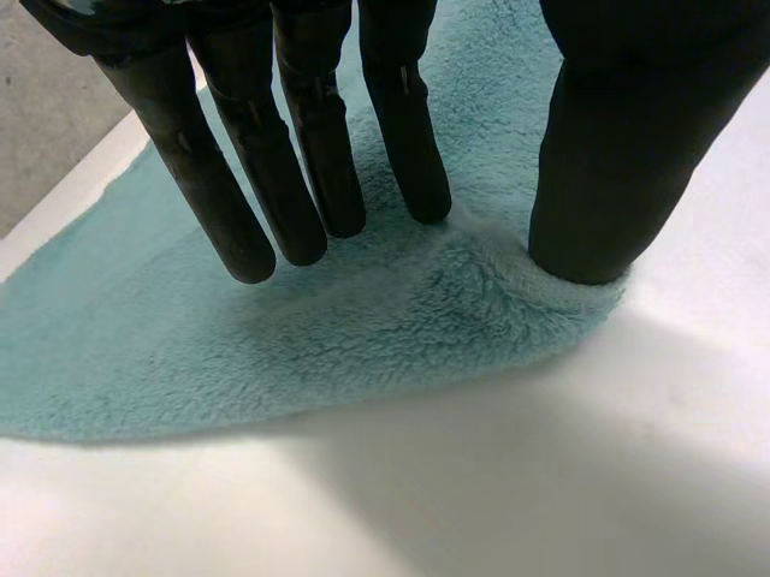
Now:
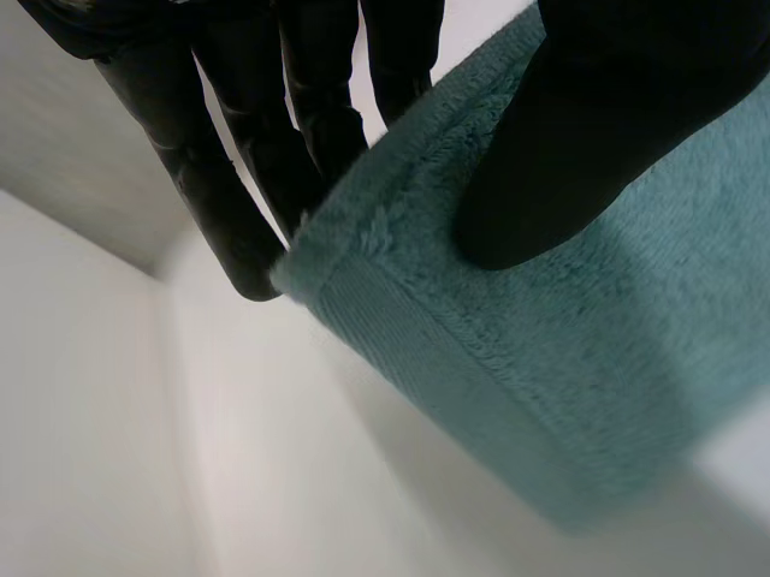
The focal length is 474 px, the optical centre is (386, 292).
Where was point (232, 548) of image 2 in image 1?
out of view
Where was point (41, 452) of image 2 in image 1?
out of view
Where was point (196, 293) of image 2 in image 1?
out of view
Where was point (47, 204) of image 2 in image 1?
out of view
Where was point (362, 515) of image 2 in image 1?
out of view
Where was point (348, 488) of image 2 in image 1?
out of view
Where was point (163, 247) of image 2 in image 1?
out of view
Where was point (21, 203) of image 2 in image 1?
out of view
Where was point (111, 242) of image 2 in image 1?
out of view
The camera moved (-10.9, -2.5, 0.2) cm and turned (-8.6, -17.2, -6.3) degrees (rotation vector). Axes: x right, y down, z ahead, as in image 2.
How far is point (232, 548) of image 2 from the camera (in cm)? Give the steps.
Same point in image 1: out of view, so can't triangulate
Depth by eye ≈ 30.4 cm
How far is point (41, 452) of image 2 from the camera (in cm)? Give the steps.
Same point in image 1: out of view, so can't triangulate
Depth by eye ≈ 27.7 cm
